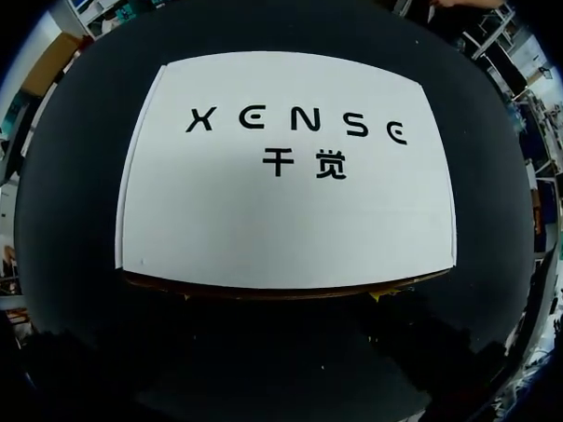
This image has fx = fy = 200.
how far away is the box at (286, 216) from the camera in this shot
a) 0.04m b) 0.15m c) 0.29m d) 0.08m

d

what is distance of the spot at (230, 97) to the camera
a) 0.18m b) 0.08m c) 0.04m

b

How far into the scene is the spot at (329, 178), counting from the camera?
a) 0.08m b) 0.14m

a

